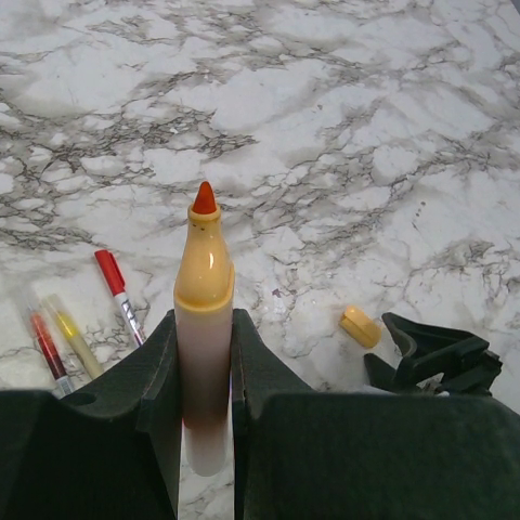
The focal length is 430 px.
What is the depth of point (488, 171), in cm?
54.7
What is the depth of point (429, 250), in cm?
47.4
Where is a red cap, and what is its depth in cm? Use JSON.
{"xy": [106, 260], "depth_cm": 36.1}
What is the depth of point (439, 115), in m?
0.559
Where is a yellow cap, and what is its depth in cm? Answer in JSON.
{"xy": [356, 324], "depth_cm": 39.7}
